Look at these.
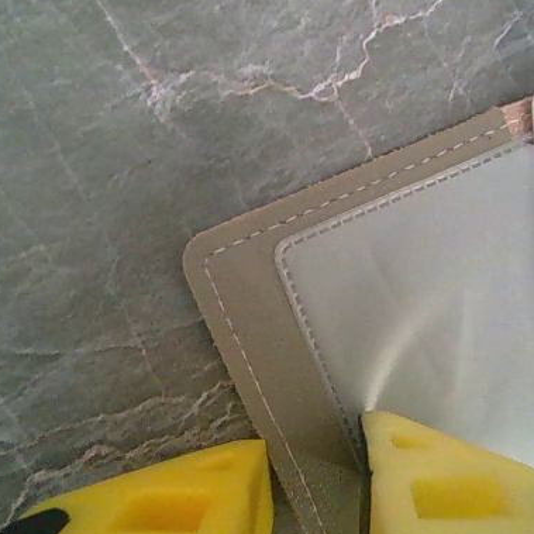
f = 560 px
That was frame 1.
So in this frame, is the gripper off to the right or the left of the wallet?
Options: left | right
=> left
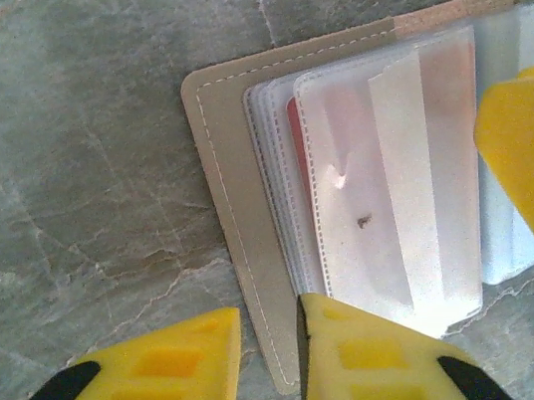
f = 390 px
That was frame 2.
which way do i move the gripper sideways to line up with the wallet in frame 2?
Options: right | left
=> right
